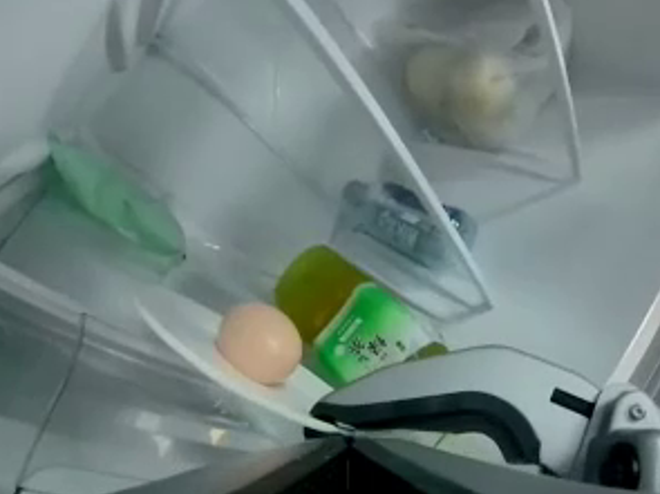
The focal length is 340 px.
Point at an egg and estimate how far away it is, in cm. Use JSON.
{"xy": [260, 345], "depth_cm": 16.5}
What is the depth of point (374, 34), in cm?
44.0
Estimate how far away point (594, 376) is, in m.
0.28
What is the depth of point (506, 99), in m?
0.39
